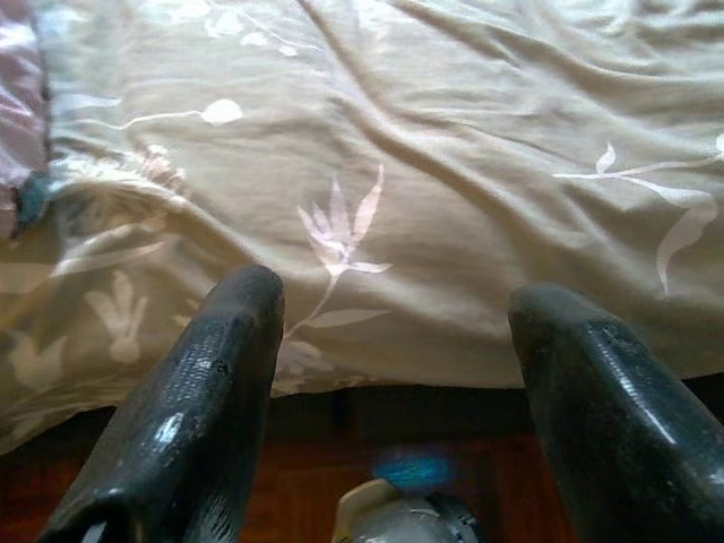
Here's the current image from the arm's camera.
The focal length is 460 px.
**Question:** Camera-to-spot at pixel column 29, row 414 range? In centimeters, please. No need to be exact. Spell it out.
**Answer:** twenty-eight centimetres

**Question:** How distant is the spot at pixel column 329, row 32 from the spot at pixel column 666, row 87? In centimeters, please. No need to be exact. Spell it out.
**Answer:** twenty-one centimetres

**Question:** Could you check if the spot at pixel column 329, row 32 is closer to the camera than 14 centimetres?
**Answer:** no

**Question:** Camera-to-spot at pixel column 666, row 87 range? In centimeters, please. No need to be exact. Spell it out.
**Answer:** twenty-seven centimetres

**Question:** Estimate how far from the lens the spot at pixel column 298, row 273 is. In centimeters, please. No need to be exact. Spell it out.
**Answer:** twenty-three centimetres

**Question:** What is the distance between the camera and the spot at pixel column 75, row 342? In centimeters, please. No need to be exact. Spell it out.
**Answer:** twenty-three centimetres

